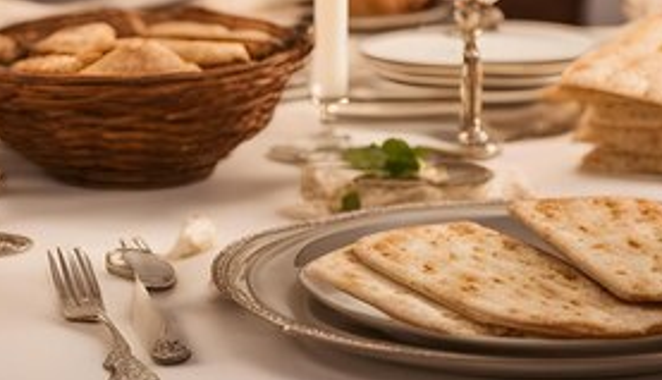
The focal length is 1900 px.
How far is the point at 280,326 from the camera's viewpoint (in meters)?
1.21

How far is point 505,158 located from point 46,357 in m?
0.77

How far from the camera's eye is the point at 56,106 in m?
1.71

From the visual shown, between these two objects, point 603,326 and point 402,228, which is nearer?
point 603,326

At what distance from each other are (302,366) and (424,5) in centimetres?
160

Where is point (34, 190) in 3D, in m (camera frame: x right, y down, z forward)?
(-0.27, 0.00, 1.78)

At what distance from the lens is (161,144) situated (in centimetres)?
174

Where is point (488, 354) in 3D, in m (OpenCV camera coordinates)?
(0.10, 0.10, 1.15)

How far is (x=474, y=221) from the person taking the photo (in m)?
1.48

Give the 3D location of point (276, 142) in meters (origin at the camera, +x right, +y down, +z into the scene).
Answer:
(-0.06, -0.05, 2.02)

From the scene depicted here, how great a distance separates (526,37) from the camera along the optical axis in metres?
2.30

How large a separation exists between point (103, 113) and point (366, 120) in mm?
464

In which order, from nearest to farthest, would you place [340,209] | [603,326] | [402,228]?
1. [603,326]
2. [402,228]
3. [340,209]

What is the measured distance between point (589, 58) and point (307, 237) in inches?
20.6

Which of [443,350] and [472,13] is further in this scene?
[472,13]

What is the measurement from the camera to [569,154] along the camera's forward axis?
6.36 feet

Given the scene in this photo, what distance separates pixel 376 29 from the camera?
254cm

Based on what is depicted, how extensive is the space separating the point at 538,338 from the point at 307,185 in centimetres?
54

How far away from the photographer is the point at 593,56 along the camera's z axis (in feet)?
6.10

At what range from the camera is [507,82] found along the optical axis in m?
2.11

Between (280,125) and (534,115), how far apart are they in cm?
28

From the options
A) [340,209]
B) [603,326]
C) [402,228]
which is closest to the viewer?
[603,326]

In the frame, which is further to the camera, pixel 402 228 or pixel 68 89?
pixel 68 89
